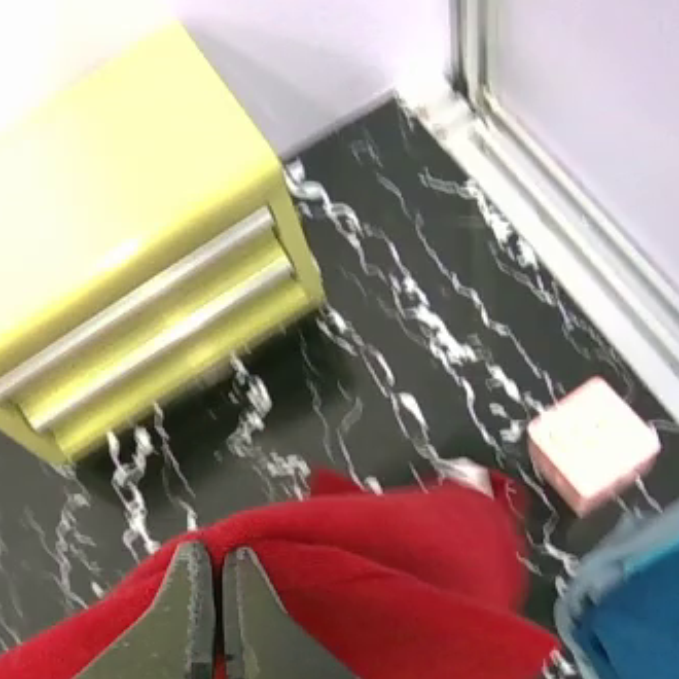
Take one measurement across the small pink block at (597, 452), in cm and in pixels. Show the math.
Actual size ~ 6.9 cm
Edges: (556, 405), (627, 485)
Size in the image = sqrt((627 - 556)**2 + (485 - 405)**2) = 107 px
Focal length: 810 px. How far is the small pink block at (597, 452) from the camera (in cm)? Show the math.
Depth = focal length * actual size / size in the image = 810 * 6.9 / 107 = 52.2 cm
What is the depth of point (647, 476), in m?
0.566
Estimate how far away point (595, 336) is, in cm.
61.2
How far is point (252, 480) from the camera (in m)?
0.651
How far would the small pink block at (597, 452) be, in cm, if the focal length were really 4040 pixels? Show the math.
Depth = focal length * actual size / size in the image = 4040 * 6.9 / 107 = 260.5 cm
